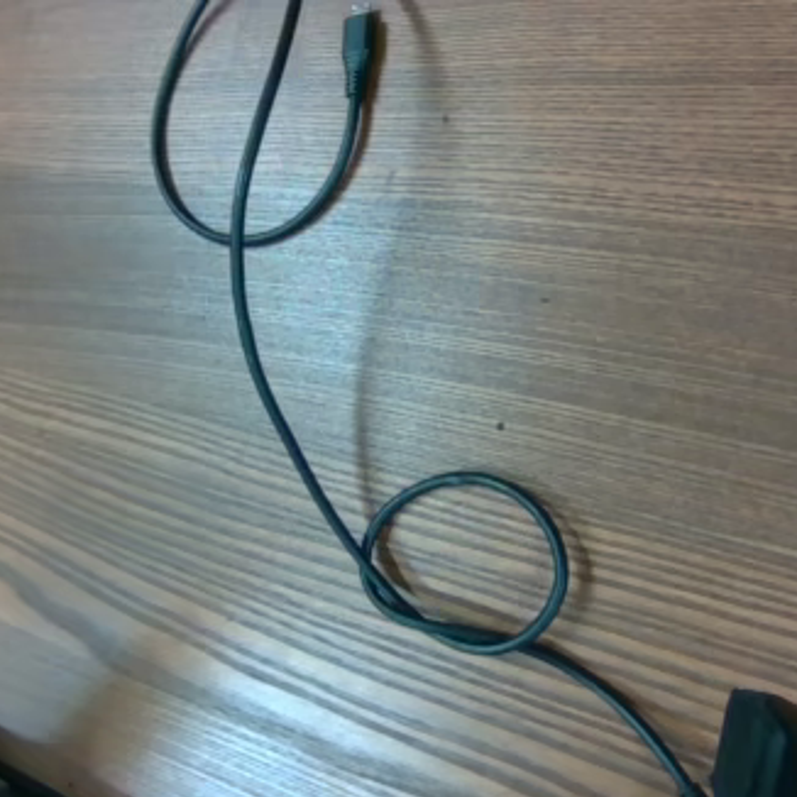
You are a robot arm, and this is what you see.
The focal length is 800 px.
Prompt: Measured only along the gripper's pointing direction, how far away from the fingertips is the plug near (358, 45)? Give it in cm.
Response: 33.7 centimetres in the pointing direction.

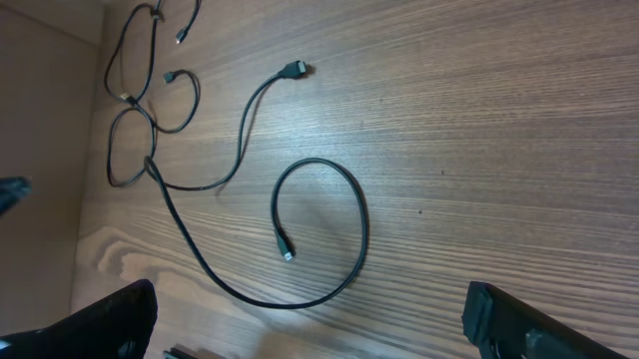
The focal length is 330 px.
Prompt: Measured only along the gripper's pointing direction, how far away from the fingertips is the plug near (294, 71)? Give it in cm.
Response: 40.4 centimetres in the pointing direction.

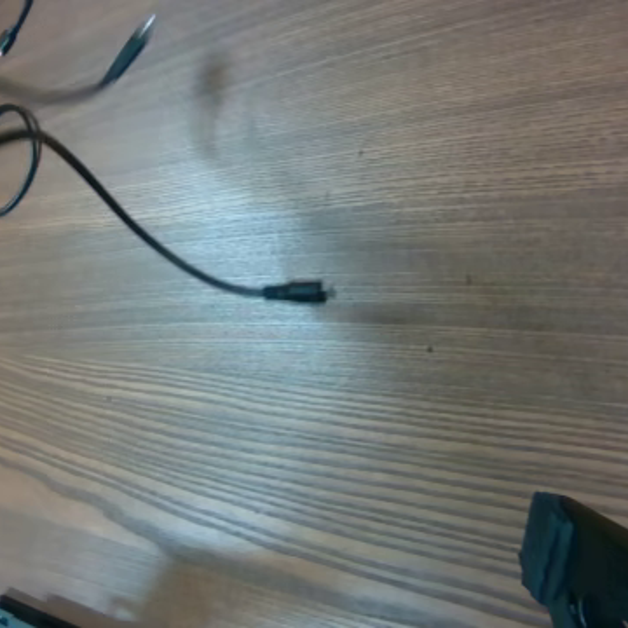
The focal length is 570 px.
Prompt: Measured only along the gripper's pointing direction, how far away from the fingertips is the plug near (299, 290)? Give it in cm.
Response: 30.0 centimetres in the pointing direction.

